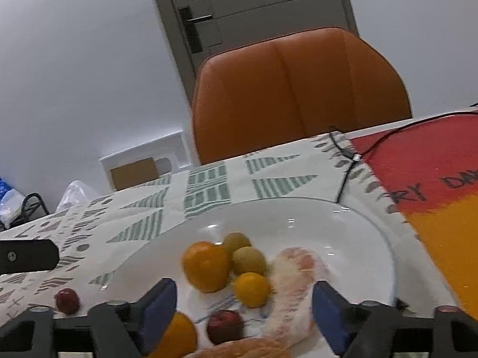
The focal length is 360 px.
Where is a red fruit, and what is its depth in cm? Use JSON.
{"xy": [225, 325], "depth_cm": 21.2}
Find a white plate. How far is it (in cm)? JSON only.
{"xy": [357, 230], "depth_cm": 23.9}
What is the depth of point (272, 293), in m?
0.24
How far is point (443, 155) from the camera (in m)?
0.38
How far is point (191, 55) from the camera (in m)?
1.60
